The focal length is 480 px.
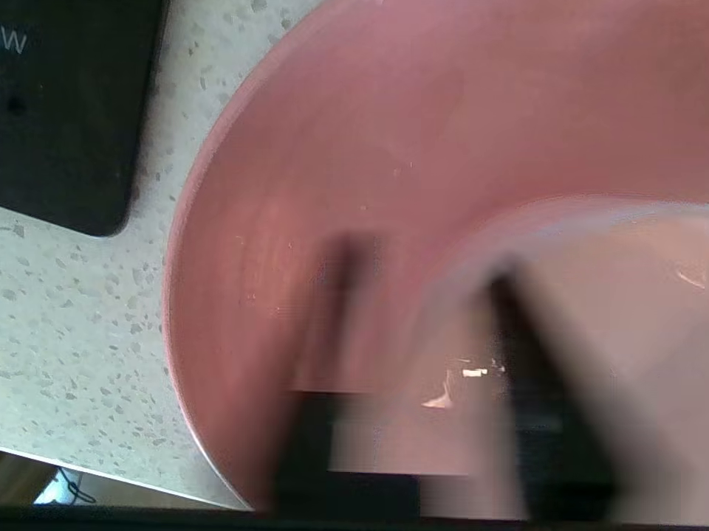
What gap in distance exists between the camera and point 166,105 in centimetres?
13.5

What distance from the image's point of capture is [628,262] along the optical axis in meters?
0.133

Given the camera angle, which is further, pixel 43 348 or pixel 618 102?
pixel 43 348

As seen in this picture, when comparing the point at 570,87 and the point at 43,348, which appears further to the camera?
the point at 43,348

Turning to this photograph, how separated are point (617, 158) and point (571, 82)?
2.4 cm

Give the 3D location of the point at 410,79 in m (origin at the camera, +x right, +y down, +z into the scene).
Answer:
(0.013, -0.044, 0.113)

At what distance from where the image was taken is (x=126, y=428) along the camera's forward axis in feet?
0.572

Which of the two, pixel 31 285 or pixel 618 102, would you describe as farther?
pixel 31 285

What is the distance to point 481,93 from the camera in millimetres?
114

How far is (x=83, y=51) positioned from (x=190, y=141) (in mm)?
32

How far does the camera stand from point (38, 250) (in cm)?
15.6

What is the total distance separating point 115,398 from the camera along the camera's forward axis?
0.171m

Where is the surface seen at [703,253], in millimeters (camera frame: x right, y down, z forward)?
(99, -3, 130)

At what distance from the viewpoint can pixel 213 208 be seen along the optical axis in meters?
0.123

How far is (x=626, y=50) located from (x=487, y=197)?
4.6 cm

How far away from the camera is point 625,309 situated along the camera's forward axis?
13.8cm

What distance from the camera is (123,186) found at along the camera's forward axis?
0.137 meters

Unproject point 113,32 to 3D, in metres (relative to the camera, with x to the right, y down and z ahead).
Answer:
(-0.060, -0.058, 0.121)

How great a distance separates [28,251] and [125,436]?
0.236ft

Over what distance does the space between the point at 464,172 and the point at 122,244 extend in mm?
104
